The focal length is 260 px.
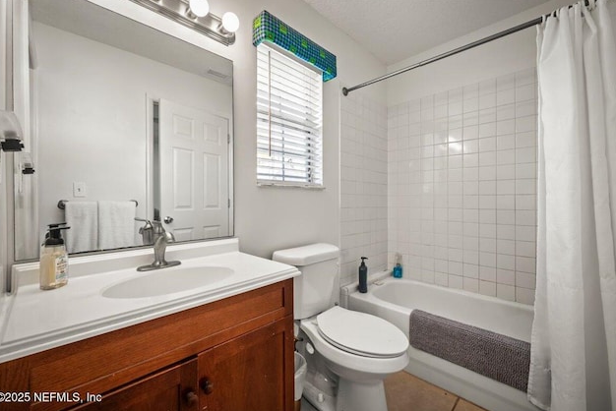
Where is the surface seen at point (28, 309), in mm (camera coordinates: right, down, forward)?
(-706, 262, 645)

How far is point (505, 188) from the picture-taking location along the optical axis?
1926 mm

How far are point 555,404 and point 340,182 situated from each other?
1.62 metres

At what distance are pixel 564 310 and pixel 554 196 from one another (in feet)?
1.70

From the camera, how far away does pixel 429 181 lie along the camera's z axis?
7.50ft

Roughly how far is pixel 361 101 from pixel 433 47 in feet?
2.70

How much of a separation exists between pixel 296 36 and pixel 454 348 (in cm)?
209

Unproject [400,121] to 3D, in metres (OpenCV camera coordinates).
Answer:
(0.89, -0.81, 2.47)

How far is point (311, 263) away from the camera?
1440 millimetres

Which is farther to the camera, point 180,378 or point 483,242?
point 483,242

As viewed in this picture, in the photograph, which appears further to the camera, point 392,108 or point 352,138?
point 392,108

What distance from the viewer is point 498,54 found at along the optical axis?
1.95 meters

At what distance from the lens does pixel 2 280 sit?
734 mm

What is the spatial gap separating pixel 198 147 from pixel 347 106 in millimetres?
1288

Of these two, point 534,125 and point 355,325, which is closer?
point 355,325

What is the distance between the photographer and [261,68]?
152cm

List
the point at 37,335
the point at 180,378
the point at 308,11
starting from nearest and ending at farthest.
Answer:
1. the point at 37,335
2. the point at 180,378
3. the point at 308,11

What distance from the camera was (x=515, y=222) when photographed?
1.89 m

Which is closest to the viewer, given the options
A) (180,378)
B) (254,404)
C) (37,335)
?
(37,335)

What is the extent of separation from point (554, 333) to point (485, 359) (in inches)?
15.2

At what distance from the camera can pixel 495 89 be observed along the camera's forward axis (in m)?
1.96

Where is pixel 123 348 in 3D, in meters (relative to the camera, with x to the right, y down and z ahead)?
(-0.45, 0.35, 0.62)

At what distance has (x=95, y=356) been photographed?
1.93 ft
